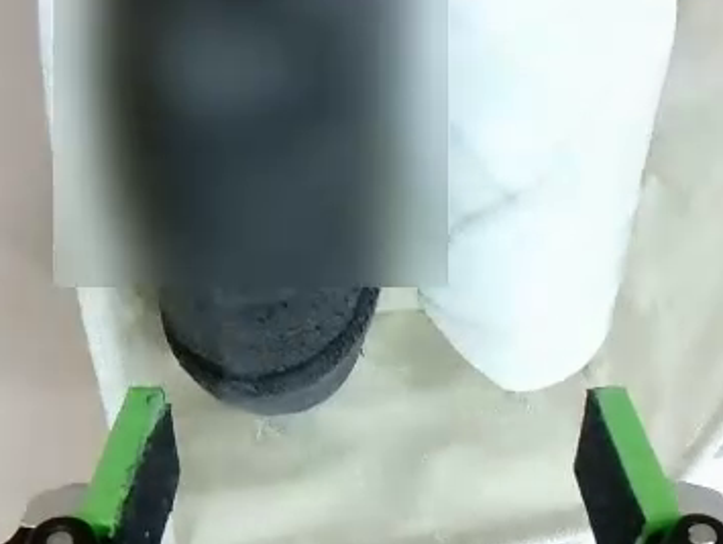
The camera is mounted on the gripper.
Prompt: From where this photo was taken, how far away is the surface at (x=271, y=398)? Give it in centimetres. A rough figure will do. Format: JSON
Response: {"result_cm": 26}

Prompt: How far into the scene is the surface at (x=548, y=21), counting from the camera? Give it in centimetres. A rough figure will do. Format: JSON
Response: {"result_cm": 17}

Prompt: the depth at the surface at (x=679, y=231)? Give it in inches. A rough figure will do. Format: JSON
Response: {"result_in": 11}

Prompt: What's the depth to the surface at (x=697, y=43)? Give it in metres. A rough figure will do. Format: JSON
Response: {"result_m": 0.25}

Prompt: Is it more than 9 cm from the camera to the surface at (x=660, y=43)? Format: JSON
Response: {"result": true}

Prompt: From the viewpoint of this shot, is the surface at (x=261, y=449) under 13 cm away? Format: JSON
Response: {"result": false}

